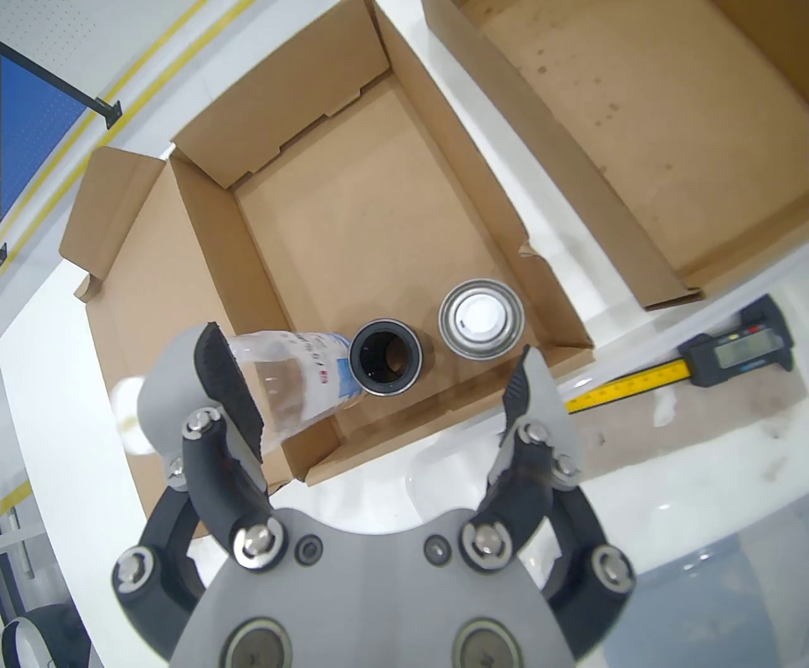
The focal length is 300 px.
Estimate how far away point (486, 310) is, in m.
0.140
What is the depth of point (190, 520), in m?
0.083
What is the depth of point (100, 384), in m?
0.379
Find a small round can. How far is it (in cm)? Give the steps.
Location: (481, 316)
Edge pixels: (438, 319), (524, 319)
Apparent size = 524 - 438 = 86 px
Real size ≈ 4.3 cm
Distance = focal length · real size / apparent size = 300 · 4.3 / 86 = 15.0 cm
